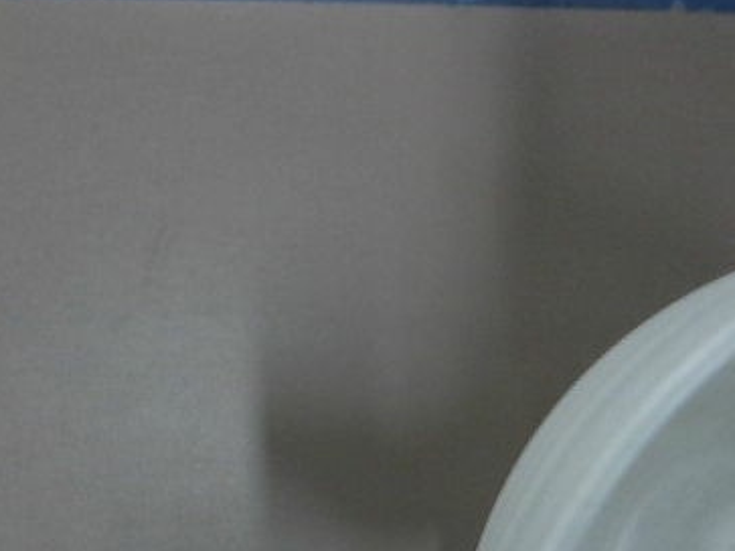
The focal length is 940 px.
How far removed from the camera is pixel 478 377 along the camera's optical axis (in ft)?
0.63

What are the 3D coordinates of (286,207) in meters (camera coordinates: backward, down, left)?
(-0.190, -0.014, 0.016)

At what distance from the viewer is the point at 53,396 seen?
0.630 feet

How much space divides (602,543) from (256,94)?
0.11 m

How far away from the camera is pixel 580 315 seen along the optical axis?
191 millimetres

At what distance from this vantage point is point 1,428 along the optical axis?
19.2 cm

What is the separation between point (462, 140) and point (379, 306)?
0.04 metres

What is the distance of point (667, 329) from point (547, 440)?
29mm

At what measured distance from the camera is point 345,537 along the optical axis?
194 mm

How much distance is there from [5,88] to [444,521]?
124 millimetres

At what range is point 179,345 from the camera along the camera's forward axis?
19.2cm

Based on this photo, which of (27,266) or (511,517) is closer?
(511,517)

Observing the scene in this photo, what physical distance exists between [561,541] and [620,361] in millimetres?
39

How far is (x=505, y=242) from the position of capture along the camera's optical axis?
7.51 inches

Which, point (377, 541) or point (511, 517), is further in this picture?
point (377, 541)

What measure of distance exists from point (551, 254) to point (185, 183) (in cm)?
7.5

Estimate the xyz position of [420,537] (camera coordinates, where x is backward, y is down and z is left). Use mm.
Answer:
(-194, 55, -11)

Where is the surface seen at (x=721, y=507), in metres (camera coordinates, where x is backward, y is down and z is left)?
(-0.191, 0.048, -0.074)

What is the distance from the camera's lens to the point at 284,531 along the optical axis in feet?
0.64

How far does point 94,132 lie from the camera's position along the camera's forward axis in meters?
0.19

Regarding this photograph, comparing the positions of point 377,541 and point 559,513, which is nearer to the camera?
point 559,513
